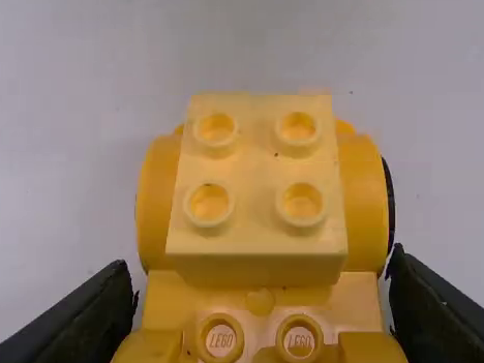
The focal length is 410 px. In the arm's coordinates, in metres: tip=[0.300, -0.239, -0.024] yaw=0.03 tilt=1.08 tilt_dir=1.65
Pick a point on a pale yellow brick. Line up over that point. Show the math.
Pale yellow brick: at (258, 159)
Going straight down, the gripper lands at: (260, 278)
Offset right in the picture ~ 0.003 m
Offset up in the picture ~ 0.015 m
Picture right, in the arm's axes = (cos(yaw), sin(yaw)) = (cos(0.03), sin(0.03)) = (1.000, 0.030)
Picture up, in the arm's axes = (-sin(yaw), cos(yaw)) = (-0.030, 1.000)
Move = offset right * picture right + offset up * picture up = 0.003 * (1.000, 0.030) + 0.015 * (-0.030, 1.000) = (0.003, 0.015) m
Target = tip + move = (0.300, -0.239) + (0.003, 0.015) = (0.303, -0.224) m
Distance to move = sqrt(0.003**2 + 0.015**2) = 0.015 m
Lined up already (within 0.02 m)? 0.015 < 0.02, so yes
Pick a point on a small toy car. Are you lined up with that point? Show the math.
Small toy car: at (161, 299)
Going straight down, the gripper lands at: (260, 278)
Offset right in the picture ~ -0.019 m
Offset up in the picture ~ -0.007 m
Picture right, in the arm's axes = (cos(yaw), sin(yaw)) = (cos(0.03), sin(0.03)) = (1.000, 0.030)
Picture up, in the arm's axes = (-sin(yaw), cos(yaw)) = (-0.030, 1.000)
Move = offset right * picture right + offset up * picture up = -0.019 * (1.000, 0.030) + (-0.007) * (-0.030, 1.000) = (-0.019, -0.008) m
Target = tip + move = (0.300, -0.239) + (-0.019, -0.008) = (0.281, -0.247) m
Distance to move = sqrt((-0.019)**2 + (-0.008)**2) = 0.021 m
Lined up (within 0.02 m)? 0.021 >= 0.02, so no
